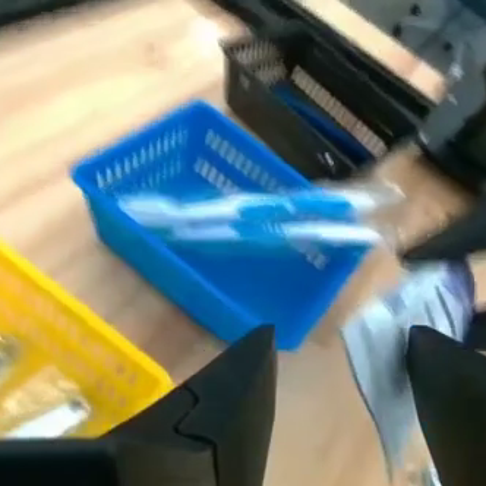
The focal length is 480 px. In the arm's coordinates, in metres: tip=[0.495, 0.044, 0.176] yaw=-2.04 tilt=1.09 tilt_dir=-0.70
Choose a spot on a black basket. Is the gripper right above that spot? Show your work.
Black basket: pixel (309, 92)
Where the gripper would land: (346, 350)
Gap right in the image: about 0.057 m, after correcting for the viewing angle (in raw pixels, the point is left of the landing spot)
Gap up in the image: about 0.373 m
Image right, in the arm's axes = (cos(yaw), sin(yaw)) = (cos(-2.04), sin(-2.04)) = (-0.452, -0.892)
Image up, in the arm's axes = (-sin(yaw), cos(yaw)) = (0.892, -0.452)
Move = gap right * image right + gap up * image up = 0.057 * (-0.452, -0.892) + 0.373 * (0.892, -0.452) = (0.307, -0.219) m
Goal = tip + move = (0.495, 0.044) + (0.307, -0.219) = (0.802, -0.175) m
Length of the move = sqrt(0.307^2 + (-0.219)^2) = 0.377 m
Lined up (within 0.02 m)? 0.377 >= 0.02, so no
